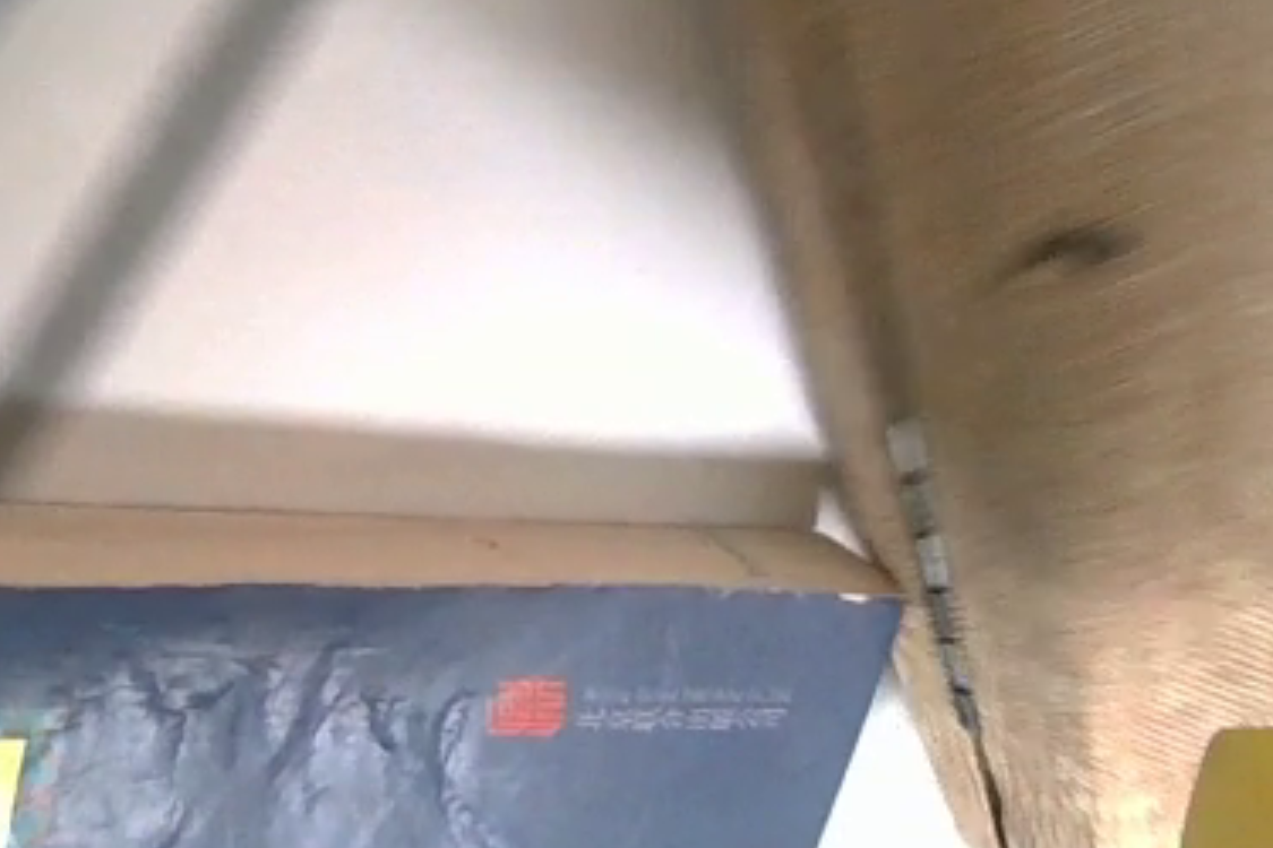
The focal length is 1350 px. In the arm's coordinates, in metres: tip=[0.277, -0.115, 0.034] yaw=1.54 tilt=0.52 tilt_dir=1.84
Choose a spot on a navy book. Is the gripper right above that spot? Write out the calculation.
Navy book: at (347, 839)
Where the gripper would land: (420, 658)
Error right in the picture ≈ -0.007 m
Error up in the picture ≈ -0.016 m
Picture right, in the arm's axes = (cos(yaw), sin(yaw)) = (cos(1.54), sin(1.54)) = (0.031, 1.000)
Picture up, in the arm's axes = (-sin(yaw), cos(yaw)) = (-1.000, 0.031)
Move = error right × picture right + error up × picture up = -0.007 × (0.031, 1.000) + (-0.016) × (-1.000, 0.031) = (0.016, -0.007) m
Goal = tip + move = (0.277, -0.115) + (0.016, -0.007) = (0.293, -0.122) m
Distance to move = √(0.016² + (-0.007)²) = 0.017 m
Lined up (within 0.02 m)? 0.017 < 0.02, so yes
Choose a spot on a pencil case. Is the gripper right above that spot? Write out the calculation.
Pencil case: at (1135, 93)
Where the gripper would land: (420, 658)
Error right in the picture ≈ 0.045 m
Error up in the picture ≈ 0.046 m
Picture right, in the arm's axes = (cos(yaw), sin(yaw)) = (cos(1.54), sin(1.54)) = (0.031, 1.000)
Picture up, in the arm's axes = (-sin(yaw), cos(yaw)) = (-1.000, 0.031)
Move = error right × picture right + error up × picture up = 0.045 × (0.031, 1.000) + 0.046 × (-1.000, 0.031) = (-0.045, 0.046) m
Goal = tip + move = (0.277, -0.115) + (-0.045, 0.046) = (0.232, -0.069) m
Distance to move = √((-0.045)² + 0.046²) = 0.064 m
Lined up (within 0.02 m)? 0.064 ≥ 0.02, so no
